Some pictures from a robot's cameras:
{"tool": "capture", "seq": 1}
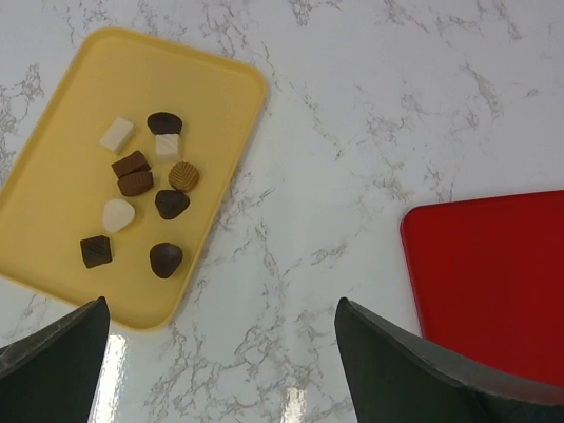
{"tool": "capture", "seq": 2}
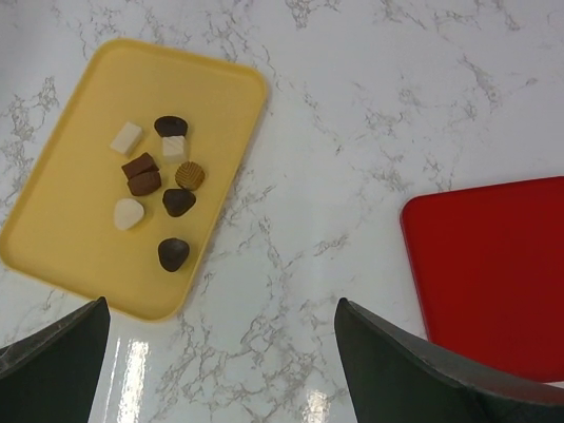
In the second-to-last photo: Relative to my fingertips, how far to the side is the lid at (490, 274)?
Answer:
right by 25.0 centimeters
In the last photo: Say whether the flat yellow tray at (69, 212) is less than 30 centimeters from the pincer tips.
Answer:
no
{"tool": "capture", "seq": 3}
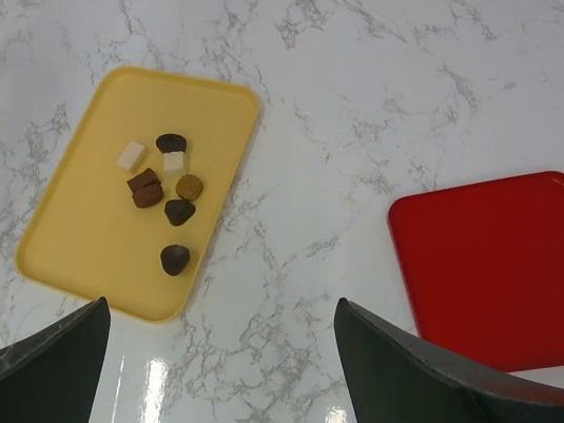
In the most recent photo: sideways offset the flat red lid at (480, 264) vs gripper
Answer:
right by 25.3 centimeters
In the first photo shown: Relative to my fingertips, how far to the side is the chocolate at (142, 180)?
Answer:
left by 7.8 centimeters
